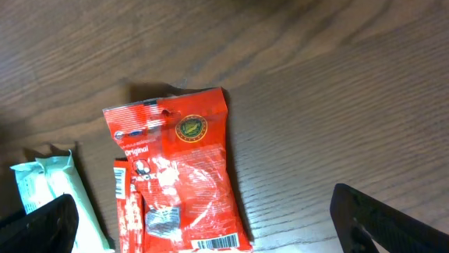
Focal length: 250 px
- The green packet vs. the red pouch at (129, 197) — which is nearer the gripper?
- the red pouch
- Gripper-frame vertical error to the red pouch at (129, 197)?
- down: 118 mm
